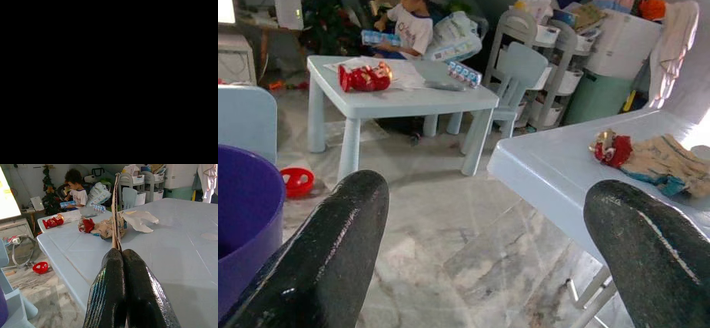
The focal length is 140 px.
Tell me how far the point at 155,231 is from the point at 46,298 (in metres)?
1.080

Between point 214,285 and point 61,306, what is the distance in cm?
106.4

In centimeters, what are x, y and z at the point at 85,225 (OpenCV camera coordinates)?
(-7.0, -5.3, 43.1)

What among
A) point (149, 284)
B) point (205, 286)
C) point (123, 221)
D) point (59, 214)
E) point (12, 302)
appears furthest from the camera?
point (59, 214)

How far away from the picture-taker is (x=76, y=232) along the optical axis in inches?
17.97

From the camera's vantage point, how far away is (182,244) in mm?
348

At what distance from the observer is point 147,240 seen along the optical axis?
375mm

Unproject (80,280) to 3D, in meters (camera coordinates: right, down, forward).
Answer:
(-0.052, 0.071, 0.260)

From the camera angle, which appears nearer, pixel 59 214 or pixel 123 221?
pixel 123 221

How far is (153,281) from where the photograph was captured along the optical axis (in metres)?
0.064

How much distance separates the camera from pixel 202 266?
273 millimetres

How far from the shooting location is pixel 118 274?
0.064 meters

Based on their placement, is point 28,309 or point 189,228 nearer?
point 189,228

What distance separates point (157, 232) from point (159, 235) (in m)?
0.017

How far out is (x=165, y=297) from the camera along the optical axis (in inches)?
2.39

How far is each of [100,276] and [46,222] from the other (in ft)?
4.221

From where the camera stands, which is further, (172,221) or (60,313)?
(60,313)

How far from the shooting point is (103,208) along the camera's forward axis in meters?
1.449

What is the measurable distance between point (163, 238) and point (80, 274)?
0.794ft

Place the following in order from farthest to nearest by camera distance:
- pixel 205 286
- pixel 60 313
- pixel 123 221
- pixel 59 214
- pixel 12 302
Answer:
pixel 59 214, pixel 60 313, pixel 12 302, pixel 123 221, pixel 205 286

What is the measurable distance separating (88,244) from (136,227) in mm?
149

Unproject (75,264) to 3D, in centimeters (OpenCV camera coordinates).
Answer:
(-7.1, 4.7, 30.5)

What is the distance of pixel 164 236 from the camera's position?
38.9cm
